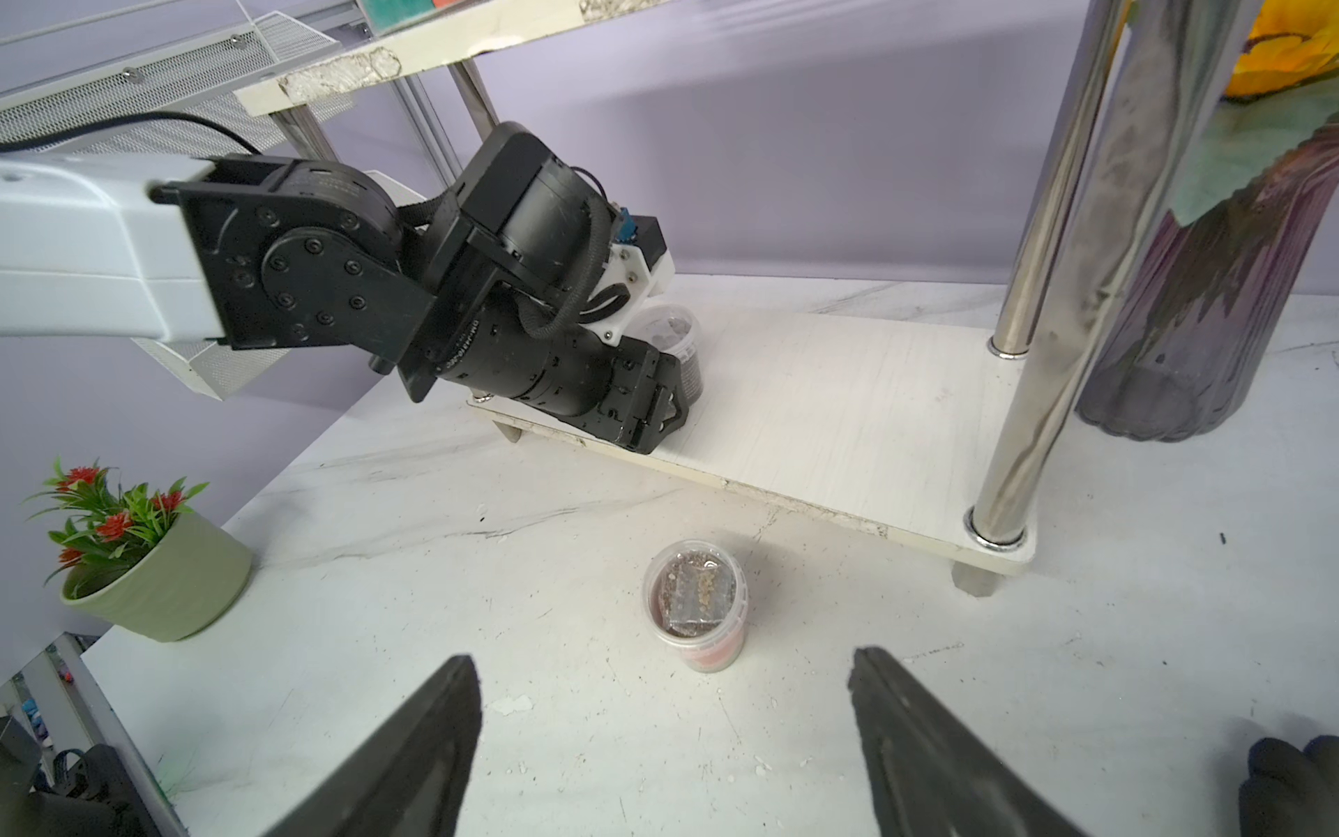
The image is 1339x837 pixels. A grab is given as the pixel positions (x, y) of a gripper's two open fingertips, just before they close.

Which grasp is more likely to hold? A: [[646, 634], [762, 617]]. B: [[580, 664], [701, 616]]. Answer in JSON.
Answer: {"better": "A", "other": "finger_hits_object"}

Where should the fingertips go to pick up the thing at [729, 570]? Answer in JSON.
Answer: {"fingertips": [[644, 645], [759, 585]]}

